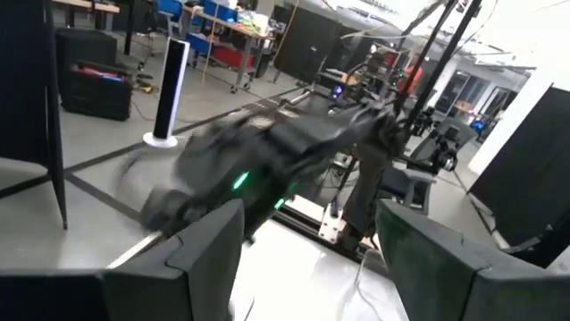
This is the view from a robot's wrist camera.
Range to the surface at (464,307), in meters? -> around 0.06 meters
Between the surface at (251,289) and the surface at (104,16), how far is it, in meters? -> around 3.97 meters
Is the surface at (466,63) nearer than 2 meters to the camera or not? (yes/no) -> no
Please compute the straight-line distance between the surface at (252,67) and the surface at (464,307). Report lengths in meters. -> around 5.81 meters
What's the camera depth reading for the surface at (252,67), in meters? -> around 5.55 meters
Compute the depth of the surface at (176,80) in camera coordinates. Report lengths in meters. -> around 2.50 meters
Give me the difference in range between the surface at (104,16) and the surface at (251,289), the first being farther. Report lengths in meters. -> around 2.80 meters
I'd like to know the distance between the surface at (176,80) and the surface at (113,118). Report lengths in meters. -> around 0.87 meters
